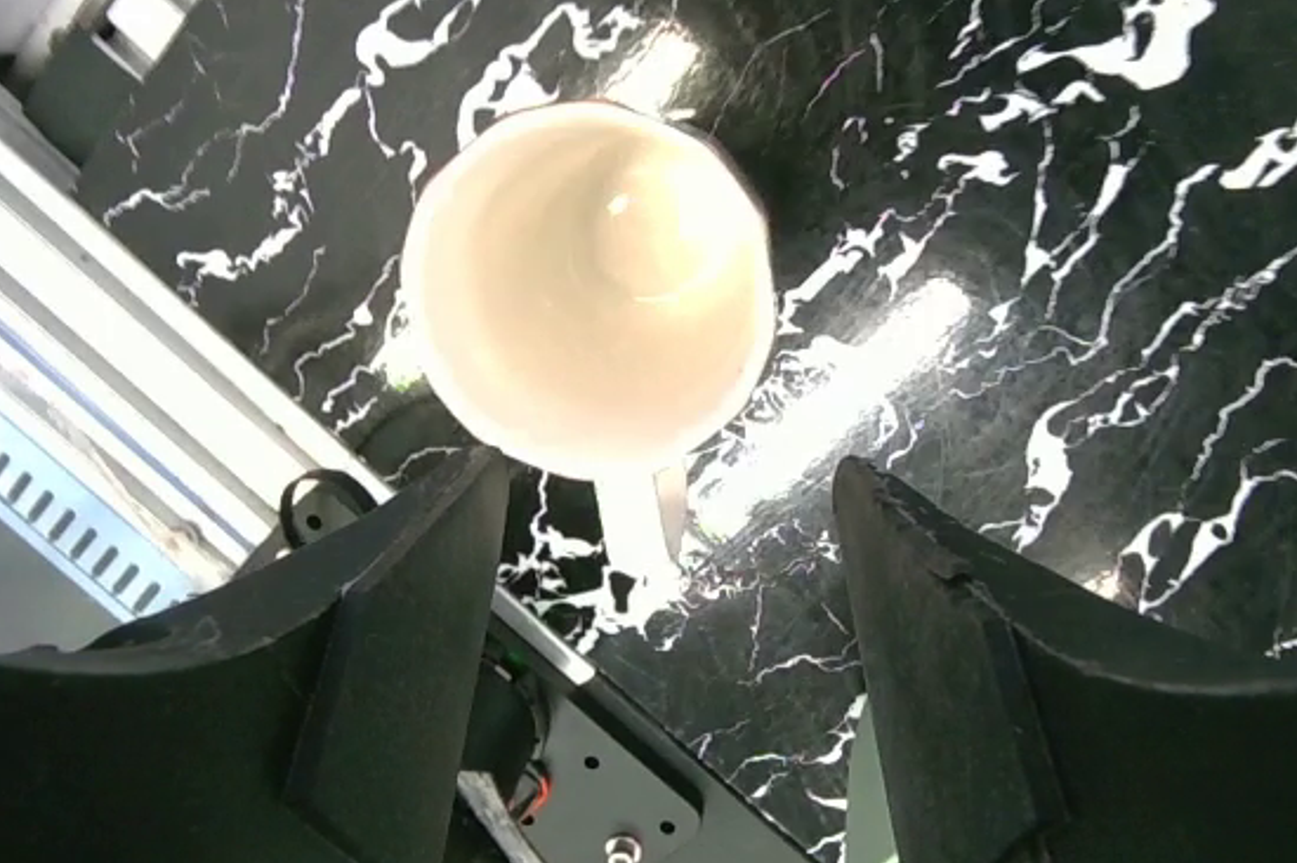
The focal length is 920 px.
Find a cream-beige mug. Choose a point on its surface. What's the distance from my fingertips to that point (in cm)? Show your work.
Where the fingertips would meet: at (670, 481), depth: about 14.9 cm
Cream-beige mug: at (623, 206), depth: about 29.9 cm
Ahead = object depth - fingertip depth = 29.9 - 14.9 = 15.0 cm
Right of the fingertips: about -1.7 cm
Down from the fingertips: about -7.0 cm
Straight-line distance = sqrt(ahead^2 + right^2 + down^2) = sqrt(15.0^2 + (-1.7)^2 + (-7.0)^2) = 16.6 cm
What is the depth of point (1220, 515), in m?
0.313
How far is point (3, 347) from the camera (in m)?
0.349
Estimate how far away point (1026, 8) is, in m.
0.281
